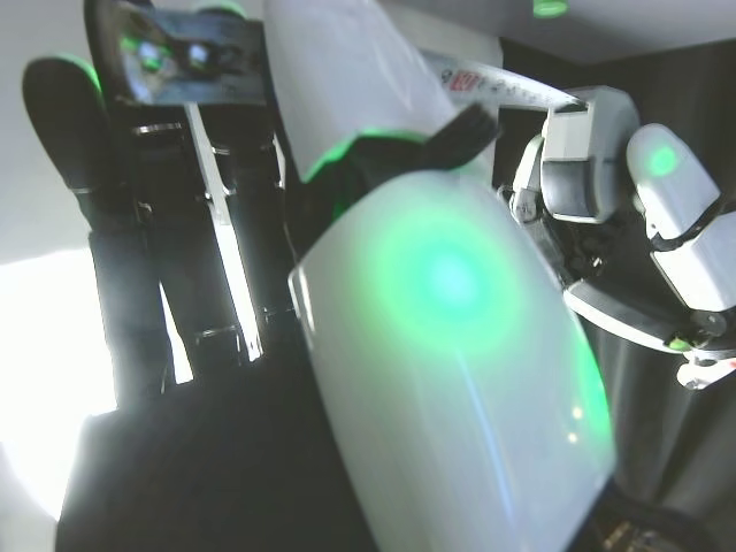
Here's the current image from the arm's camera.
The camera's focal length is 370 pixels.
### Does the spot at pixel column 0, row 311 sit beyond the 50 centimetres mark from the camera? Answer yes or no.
No.

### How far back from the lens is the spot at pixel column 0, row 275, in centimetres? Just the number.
28

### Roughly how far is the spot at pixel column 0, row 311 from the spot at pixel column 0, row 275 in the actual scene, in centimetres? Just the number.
3

